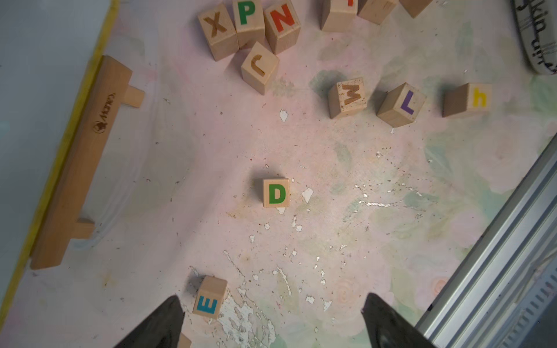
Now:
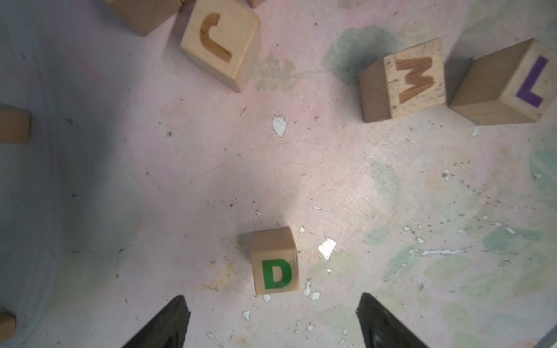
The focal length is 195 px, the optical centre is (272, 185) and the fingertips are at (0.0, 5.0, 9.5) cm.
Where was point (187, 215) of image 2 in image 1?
[223, 163]
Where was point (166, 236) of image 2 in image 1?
[207, 175]
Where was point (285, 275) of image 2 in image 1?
[281, 196]
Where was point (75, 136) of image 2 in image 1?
[167, 108]
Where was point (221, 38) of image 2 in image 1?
[261, 65]
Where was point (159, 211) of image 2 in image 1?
[206, 159]
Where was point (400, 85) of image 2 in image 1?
[344, 96]
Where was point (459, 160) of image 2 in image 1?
[384, 146]
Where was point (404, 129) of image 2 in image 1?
[353, 125]
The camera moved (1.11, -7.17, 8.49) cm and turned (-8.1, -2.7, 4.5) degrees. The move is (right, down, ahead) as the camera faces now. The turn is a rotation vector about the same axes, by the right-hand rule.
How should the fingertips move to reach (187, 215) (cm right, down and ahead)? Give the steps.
Same point in image 1: (223, 163)
Lens distortion: small
Without the rotation = (223, 163) rotated by (8.1, 2.7, -4.5) degrees = (229, 139)
Parallax in y = 139 - 215 = -76 px
Pixels from centre = 139 - 185 = -46 px
Depth = (focal length * move down - pixels from centre * move ahead) / parallax = (195 * (-7.17) - (-46) * 8.49) / (-76) = (-1398.15 - (-390.54)) / (-76) = -1007.61 / (-76) = 13.3 cm
Right of the camera ~ -5.8 cm
Down from the camera ~ 1.8 cm
From the fingertips = (right, down, depth) - fingertips = (-5.8, 1.8, 13.3) - (0.0, 5.0, 9.5) = (-5.8, -3.2, 3.8) cm
Between the fingers? no
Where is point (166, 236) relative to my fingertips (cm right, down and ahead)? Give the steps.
Same point in image 1: (207, 175)
Lens distortion: small
Without the rotation = (207, 175) rotated by (8.1, 2.7, -4.5) degrees = (214, 152)
Parallax in y = 152 - 236 = -84 px
Pixels from centre = 152 - 185 = -33 px
Depth = (focal length * move down - pixels from centre * move ahead) / parallax = (195 * (-7.17) - (-33) * 8.49) / (-84) = (-1398.15 - (-280.17)) / (-84) = -1117.98 / (-84) = 13.3 cm
Right of the camera ~ -7.2 cm
Down from the camera ~ 3.2 cm
From the fingertips = (right, down, depth) - fingertips = (-7.2, 3.2, 13.3) - (0.0, 5.0, 9.5) = (-7.2, -1.8, 3.8) cm
Between the fingers? no
